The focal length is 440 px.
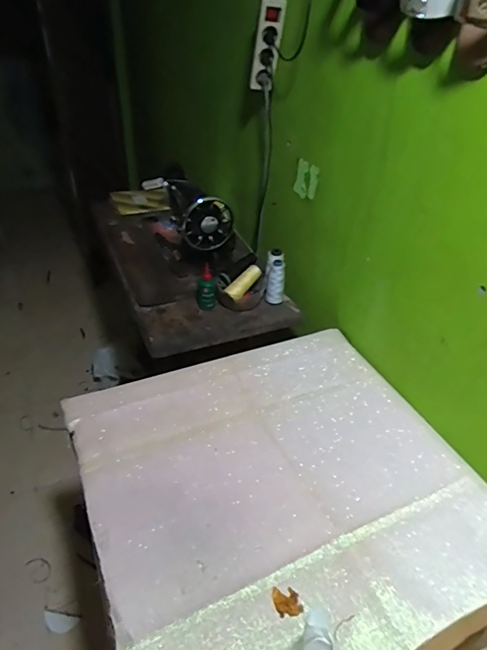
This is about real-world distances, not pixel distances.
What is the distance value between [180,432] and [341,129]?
661mm

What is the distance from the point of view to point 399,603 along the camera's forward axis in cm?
57.3

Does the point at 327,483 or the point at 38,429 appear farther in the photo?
the point at 38,429

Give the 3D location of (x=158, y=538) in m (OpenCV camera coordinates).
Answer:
(-0.123, 0.308, 0.634)

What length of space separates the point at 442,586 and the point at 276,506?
244mm

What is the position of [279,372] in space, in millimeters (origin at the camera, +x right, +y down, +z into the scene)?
(74, 97, 900)

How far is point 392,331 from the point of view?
2.871 feet

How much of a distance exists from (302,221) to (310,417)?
1.626ft

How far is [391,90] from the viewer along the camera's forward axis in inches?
28.25

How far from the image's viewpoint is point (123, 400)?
827 millimetres

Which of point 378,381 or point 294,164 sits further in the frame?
point 294,164

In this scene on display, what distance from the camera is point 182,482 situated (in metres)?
0.71

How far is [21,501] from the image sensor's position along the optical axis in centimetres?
143.7

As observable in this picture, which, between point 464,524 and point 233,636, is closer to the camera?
point 233,636

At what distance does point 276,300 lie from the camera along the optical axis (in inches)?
42.77

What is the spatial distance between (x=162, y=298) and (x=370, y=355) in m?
0.54

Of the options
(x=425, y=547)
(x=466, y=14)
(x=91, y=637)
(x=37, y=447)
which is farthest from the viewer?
(x=37, y=447)

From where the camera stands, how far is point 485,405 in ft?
2.37

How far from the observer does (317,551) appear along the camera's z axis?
627 mm

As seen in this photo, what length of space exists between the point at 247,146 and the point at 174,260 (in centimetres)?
44.6

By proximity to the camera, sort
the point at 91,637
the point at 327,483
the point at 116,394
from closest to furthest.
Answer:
the point at 327,483
the point at 116,394
the point at 91,637

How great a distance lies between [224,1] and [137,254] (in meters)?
0.68

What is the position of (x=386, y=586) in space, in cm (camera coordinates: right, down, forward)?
(19.2, 35.2, 59.0)
